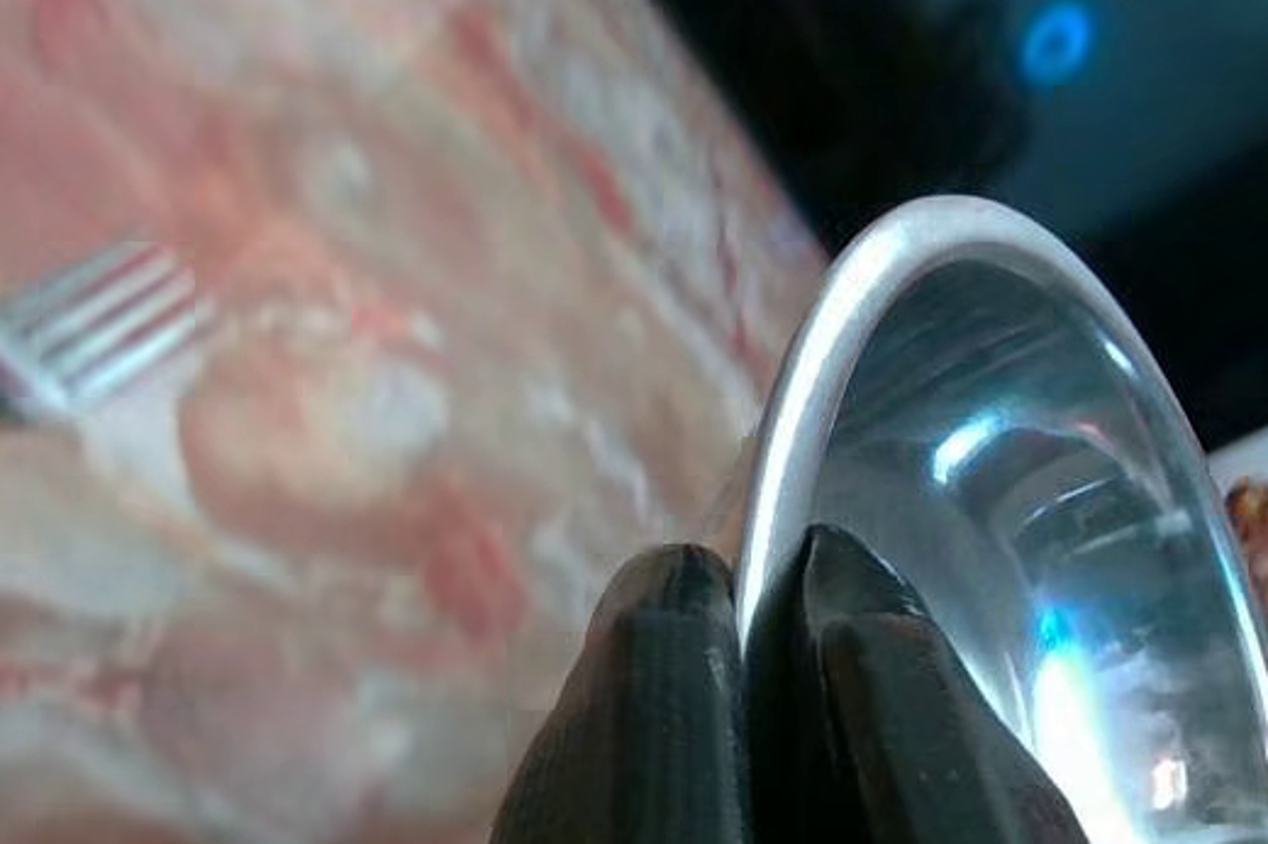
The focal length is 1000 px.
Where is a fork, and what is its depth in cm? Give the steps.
Location: (37, 357)
Opposite edges: (14, 295), (72, 416)
Apparent size = √((72 − 14)² + (416 − 295)²) = 134 px
Physical size ≈ 2.7 cm
Depth = focal length × physical size ÷ apparent size = 1000 × 2.7 ÷ 134 = 20.1 cm
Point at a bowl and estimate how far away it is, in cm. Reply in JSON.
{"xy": [974, 415], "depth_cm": 17.6}
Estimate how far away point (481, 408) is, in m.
0.311
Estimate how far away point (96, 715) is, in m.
0.167
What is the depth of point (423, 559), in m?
0.254
